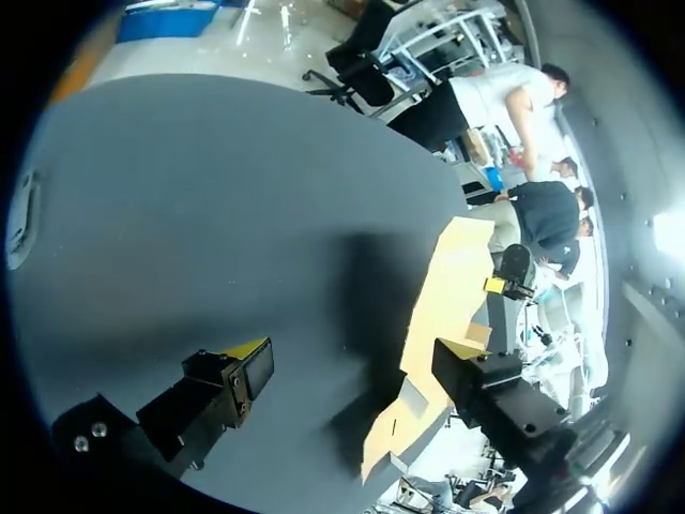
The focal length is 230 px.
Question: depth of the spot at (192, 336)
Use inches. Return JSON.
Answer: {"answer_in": 5.9}

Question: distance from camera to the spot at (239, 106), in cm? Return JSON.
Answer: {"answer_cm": 20.5}

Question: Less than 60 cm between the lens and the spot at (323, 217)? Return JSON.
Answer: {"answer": true}

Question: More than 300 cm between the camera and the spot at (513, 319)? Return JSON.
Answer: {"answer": false}

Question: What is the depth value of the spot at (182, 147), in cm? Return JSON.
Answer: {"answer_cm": 15.8}

